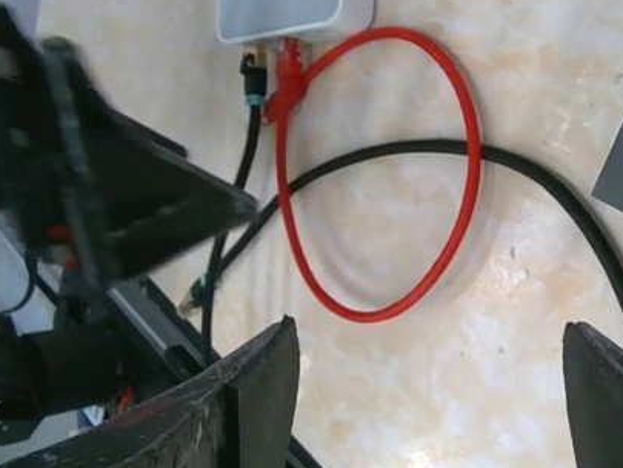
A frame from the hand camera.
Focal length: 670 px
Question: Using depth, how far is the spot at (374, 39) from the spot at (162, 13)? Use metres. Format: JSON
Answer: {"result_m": 0.210}

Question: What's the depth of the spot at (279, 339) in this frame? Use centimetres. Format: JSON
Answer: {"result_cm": 13.3}

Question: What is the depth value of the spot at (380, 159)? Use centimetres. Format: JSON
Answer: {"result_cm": 34.4}

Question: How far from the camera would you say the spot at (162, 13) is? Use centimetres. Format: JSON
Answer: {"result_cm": 49.2}

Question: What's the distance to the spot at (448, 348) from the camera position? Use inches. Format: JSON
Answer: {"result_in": 12.4}

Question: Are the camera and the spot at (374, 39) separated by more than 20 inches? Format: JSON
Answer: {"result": false}

